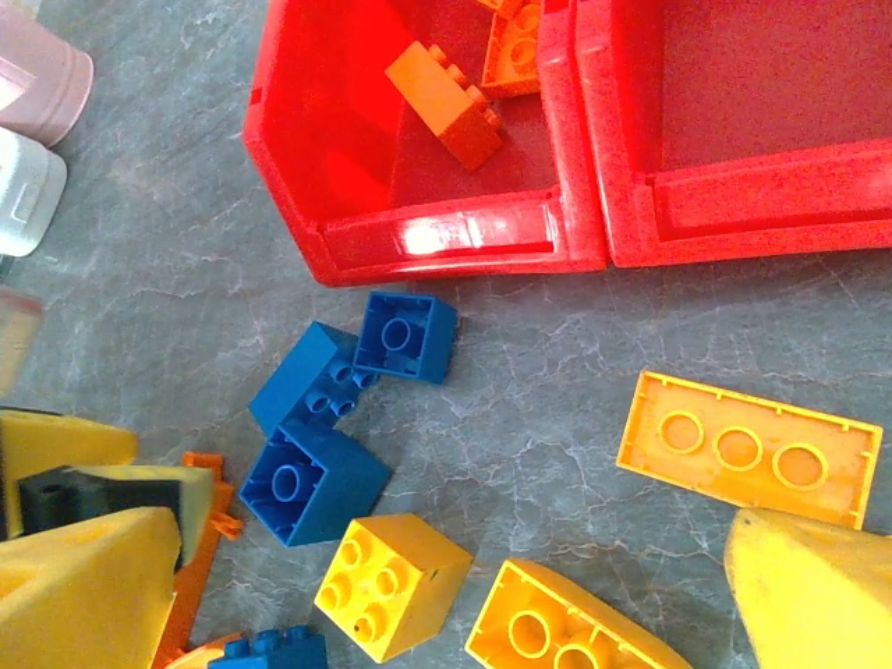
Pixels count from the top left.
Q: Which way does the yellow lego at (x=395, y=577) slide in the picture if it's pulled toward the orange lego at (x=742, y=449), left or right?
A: Right
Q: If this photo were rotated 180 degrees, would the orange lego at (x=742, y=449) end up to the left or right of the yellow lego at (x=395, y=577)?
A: Left
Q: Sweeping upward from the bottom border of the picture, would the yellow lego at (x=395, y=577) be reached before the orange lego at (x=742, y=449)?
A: Yes
